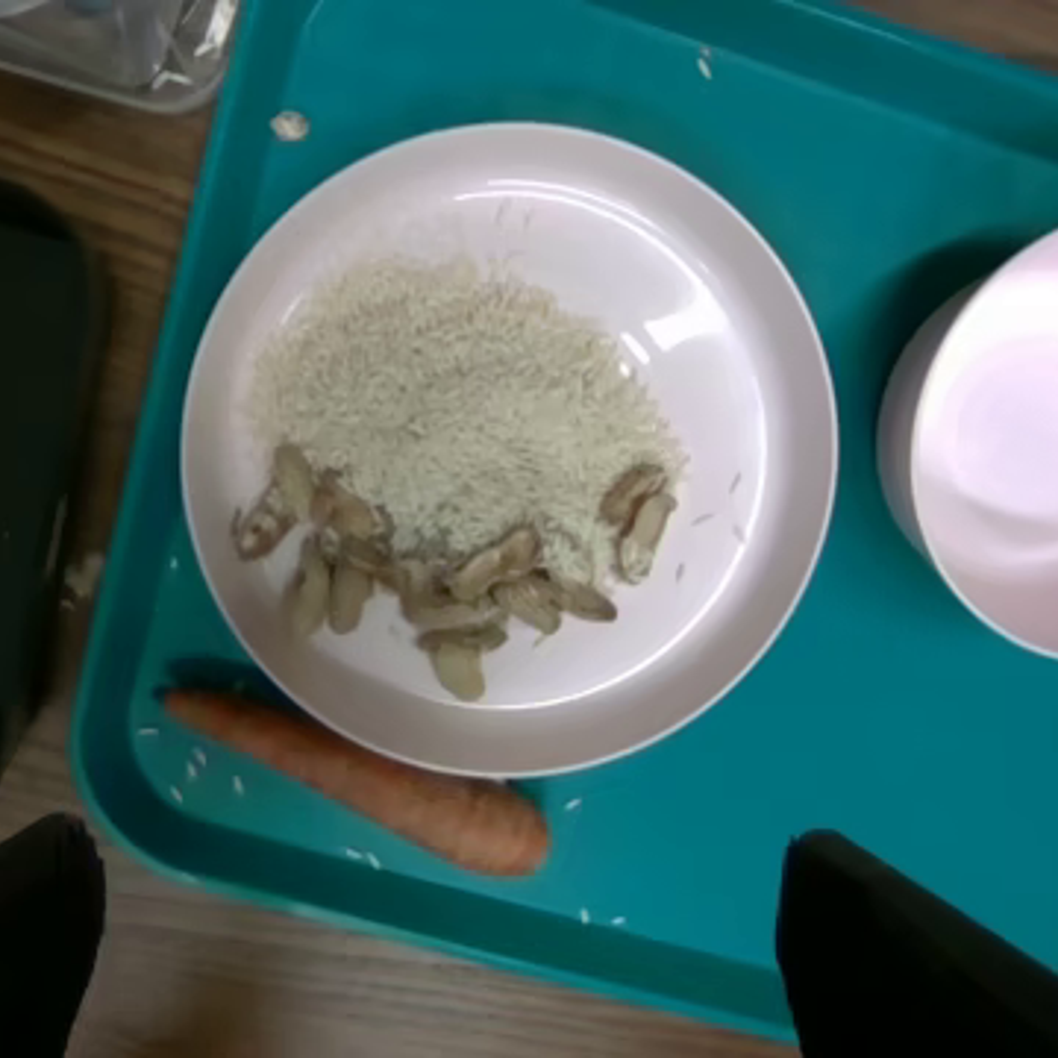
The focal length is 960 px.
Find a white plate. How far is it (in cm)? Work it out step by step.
Position in the image: (542, 201)
Endpoints: (183, 449), (833, 449)
Size in the image = 833 − 183 = 650 px
Real size ≈ 18.6 cm
Depth = focal length × real size / size in the image = 960 × 18.6 / 650 = 27.5 cm
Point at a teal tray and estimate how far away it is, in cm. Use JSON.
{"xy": [900, 151], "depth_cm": 27.6}
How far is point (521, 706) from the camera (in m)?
0.304
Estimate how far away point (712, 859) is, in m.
0.318
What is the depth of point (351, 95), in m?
0.272
